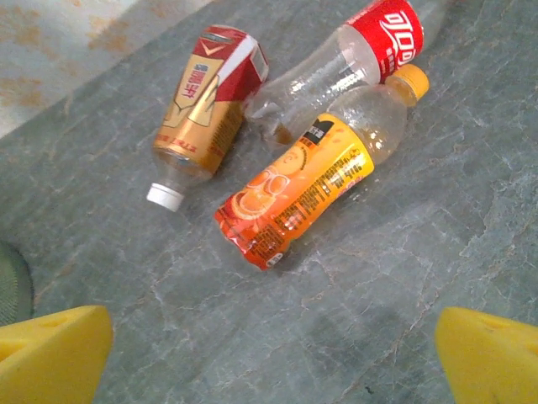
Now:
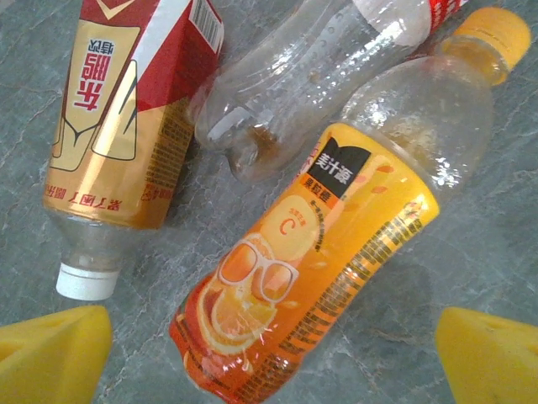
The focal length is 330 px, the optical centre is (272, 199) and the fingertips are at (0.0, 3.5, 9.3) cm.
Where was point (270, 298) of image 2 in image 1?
[273, 192]
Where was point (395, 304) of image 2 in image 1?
[351, 232]
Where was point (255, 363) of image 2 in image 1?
[260, 226]
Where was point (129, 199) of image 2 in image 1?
[201, 148]
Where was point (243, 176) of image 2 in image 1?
[268, 143]
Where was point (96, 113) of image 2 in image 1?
[192, 99]
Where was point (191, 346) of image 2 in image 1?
[226, 218]
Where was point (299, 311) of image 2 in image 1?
[288, 201]
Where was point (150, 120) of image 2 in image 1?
[220, 108]
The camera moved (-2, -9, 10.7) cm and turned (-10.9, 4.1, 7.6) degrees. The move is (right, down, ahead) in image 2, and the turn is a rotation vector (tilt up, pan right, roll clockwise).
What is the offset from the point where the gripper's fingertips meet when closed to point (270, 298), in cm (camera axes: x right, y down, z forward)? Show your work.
Same point in image 1: (273, 192)
Lens distortion: small
Without the rotation = (273, 192) rotated by (10.9, -4.1, -7.6) degrees = (244, 130)
Parallax in y = 130 - 298 = -168 px
Pixels from centre = 130 - 199 = -69 px
Depth = (focal length * move down - pixels from centre * move ahead) / parallax = (330 * (-9) - (-69) * 10.7) / (-168) = (-2970 - (-738.3)) / (-168) = -2231.7 / (-168) = 13.3 cm
Right of the camera = (x - centre x) * depth / focal length = (270 - 272) * 13.3 / 330 = -0.1 cm
Down from the camera = (y - centre y) * depth / focal length = (298 - 199) * 13.3 / 330 = 4.0 cm
Offset = (right, down, depth) - fingertips = (-0.1, 4.0, 13.3) - (0.0, 3.5, 9.3) = (-0.1, 0.5, 4.0) cm
Would the fingertips close on that exact spot? no
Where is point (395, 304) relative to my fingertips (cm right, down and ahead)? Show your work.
Same point in image 1: (351, 232)
Lens distortion: small
Without the rotation = (351, 232) rotated by (10.9, -4.1, -7.6) degrees = (326, 160)
Parallax in y = 160 - 304 = -144 px
Pixels from centre = 160 - 199 = -39 px
Depth = (focal length * move down - pixels from centre * move ahead) / parallax = (330 * (-9) - (-39) * 10.7) / (-144) = (-2970 - (-417.3)) / (-144) = -2552.7 / (-144) = 17.7 cm
Right of the camera = (x - centre x) * depth / focal length = (395 - 272) * 17.7 / 330 = 6.6 cm
Down from the camera = (y - centre y) * depth / focal length = (304 - 199) * 17.7 / 330 = 5.6 cm
Offset = (right, down, depth) - fingertips = (6.6, 5.6, 17.7) - (0.0, 3.5, 9.3) = (6.6, 2.1, 8.4) cm
Would the fingertips close on that exact spot? no
